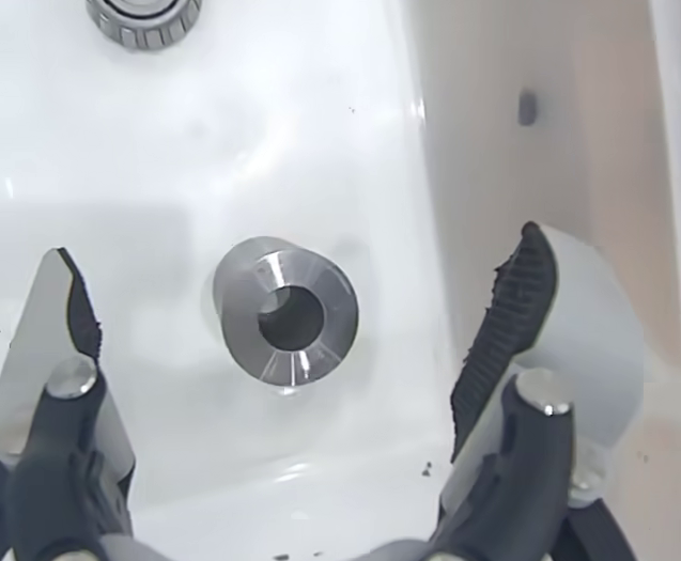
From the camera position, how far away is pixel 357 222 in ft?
0.63

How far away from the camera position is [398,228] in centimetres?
19.6

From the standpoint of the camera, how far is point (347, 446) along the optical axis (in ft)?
0.68

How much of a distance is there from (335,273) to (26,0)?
13.5cm

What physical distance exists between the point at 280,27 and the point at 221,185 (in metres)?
0.06

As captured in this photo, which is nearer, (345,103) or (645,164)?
(645,164)

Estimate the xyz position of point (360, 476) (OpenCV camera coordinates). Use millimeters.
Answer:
(7, 77, 210)

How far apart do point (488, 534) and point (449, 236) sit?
139 millimetres

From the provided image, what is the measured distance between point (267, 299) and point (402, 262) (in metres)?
0.08

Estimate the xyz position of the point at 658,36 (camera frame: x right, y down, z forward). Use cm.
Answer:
(6.4, -5.0, 10.3)

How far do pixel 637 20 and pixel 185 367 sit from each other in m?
0.17

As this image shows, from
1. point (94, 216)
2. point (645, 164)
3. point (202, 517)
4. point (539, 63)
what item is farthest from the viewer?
point (202, 517)

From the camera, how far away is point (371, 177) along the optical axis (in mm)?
190

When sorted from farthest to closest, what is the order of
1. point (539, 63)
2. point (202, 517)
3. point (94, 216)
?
1. point (202, 517)
2. point (94, 216)
3. point (539, 63)

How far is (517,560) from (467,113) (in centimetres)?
13.9

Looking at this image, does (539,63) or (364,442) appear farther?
(364,442)

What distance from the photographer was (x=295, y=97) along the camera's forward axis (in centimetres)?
17.7

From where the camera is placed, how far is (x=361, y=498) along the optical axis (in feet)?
0.69

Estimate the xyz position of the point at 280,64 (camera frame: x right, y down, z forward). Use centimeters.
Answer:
(-2.2, -7.7, 17.4)

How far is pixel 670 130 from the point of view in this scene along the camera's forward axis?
0.352 ft

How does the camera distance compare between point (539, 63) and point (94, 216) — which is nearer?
point (539, 63)

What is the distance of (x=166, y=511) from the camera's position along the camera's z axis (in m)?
0.19

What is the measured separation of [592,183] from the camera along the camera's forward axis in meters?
0.13
